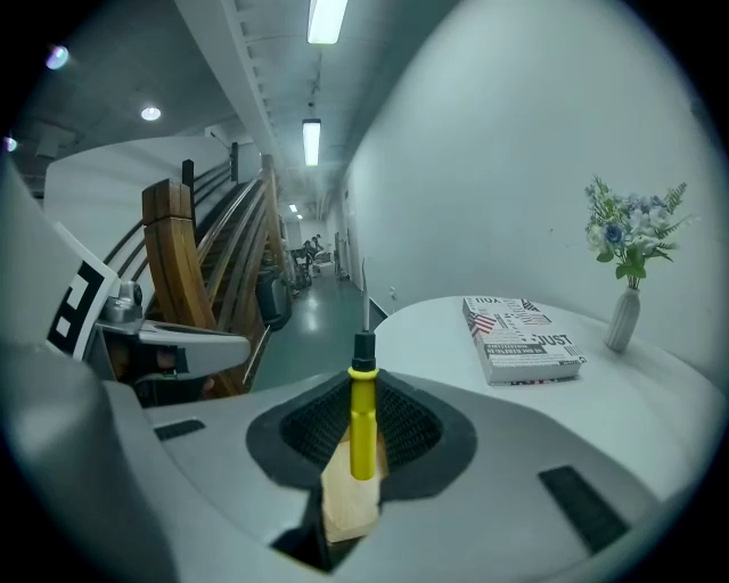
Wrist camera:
<question>How far does the camera sit from the surface at [492, 379], in centimetres?</question>
<answer>Approximately 19.0 cm.</answer>
<question>need distance the surface at [394, 264] to the surface at [414, 178]
I need it in centimetres.</question>
<answer>Approximately 71.5 cm.</answer>
<question>Can you measure the surface at [304, 363] to the surface at [287, 375], in centimetres?</question>
<answer>Approximately 17.3 cm.</answer>
<question>How far is the surface at [287, 375] from me, looking through this camera, in centimetres?</question>
<answer>Approximately 119.7 cm.</answer>
<question>From the viewpoint of this shot, is the surface at [414, 178] under 240 cm away? Yes or no?</question>
<answer>Yes.</answer>
<question>Could you estimate how far the surface at [440, 140] is from the camera, in centimetres?</question>
<answer>Approximately 67.0 cm.</answer>
<question>I want the depth gap: how far behind the surface at [394, 264] is the surface at [305, 147], in centimetres?</question>
<answer>Approximately 31.1 cm.</answer>
<question>How far off is the surface at [304, 363] from whoever took this picture, in centimetres?</question>
<answer>Approximately 133.0 cm.</answer>
